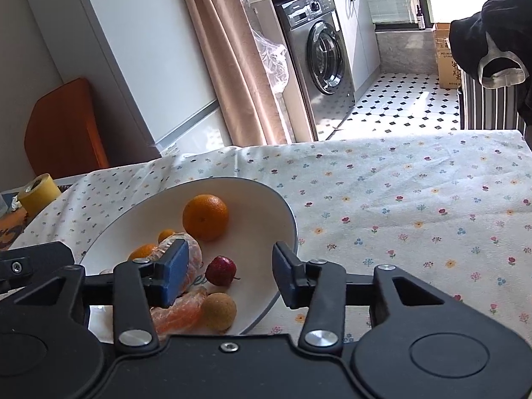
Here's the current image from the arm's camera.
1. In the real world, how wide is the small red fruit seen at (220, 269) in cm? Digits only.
2
